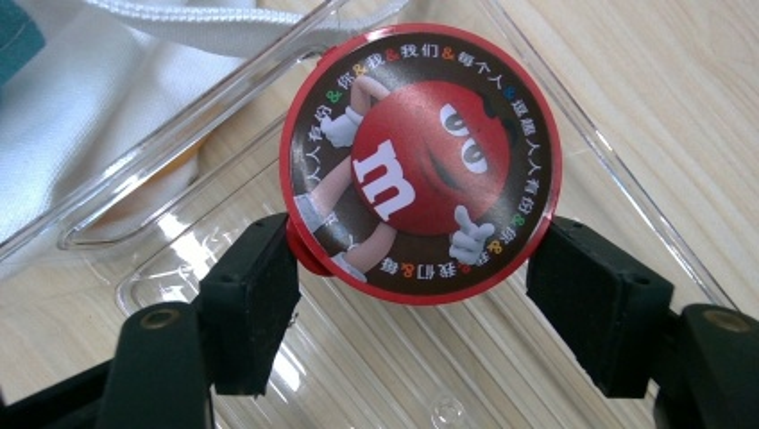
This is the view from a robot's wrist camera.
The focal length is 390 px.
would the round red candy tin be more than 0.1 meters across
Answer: No
